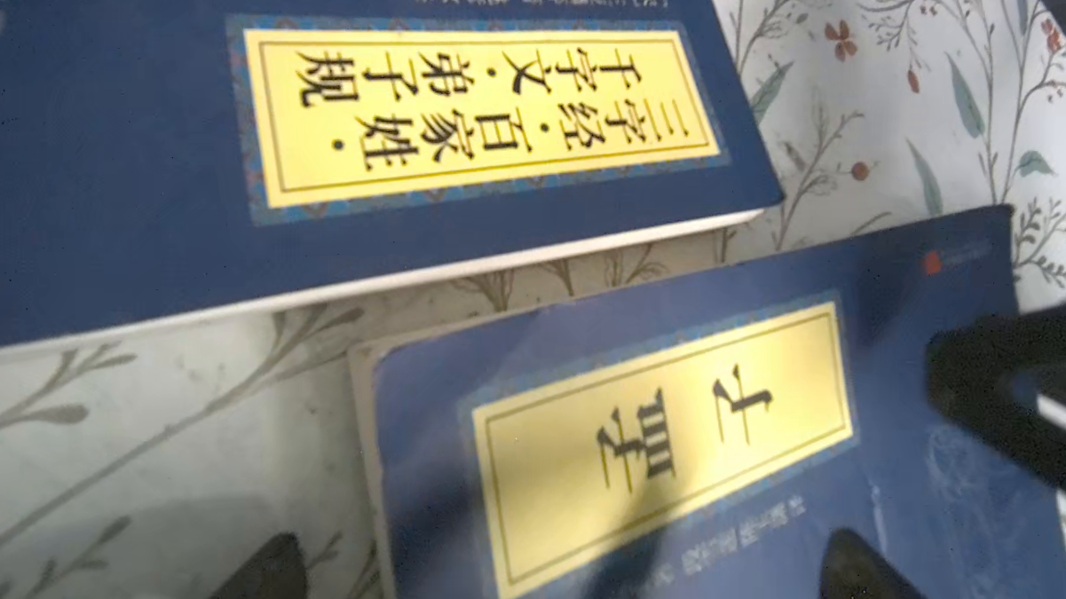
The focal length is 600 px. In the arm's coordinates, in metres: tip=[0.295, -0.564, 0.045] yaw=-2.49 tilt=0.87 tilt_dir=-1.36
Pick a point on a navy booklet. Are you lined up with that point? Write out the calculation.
Navy booklet: pixel (200, 3)
Spot straight below the gripper: (531, 558)
Error right in the picture ≈ -0.061 m
Error up in the picture ≈ 0.082 m
Picture right, in the arm's axes = (cos(yaw), sin(yaw)) = (cos(-2.49), sin(-2.49)) = (-0.795, -0.606)
Picture up, in the arm's axes = (-sin(yaw), cos(yaw)) = (0.606, -0.795)
Move = error right · picture right + error up · picture up = -0.061 · (-0.795, -0.606) + 0.082 · (0.606, -0.795) = (0.098, -0.028) m
Goal = tip + move = (0.295, -0.564) + (0.098, -0.028) = (0.393, -0.592) m
Length of the move = √(0.098² + (-0.028)²) = 0.102 m
Lined up (within 0.02 m)? 0.102 ≥ 0.02, so no
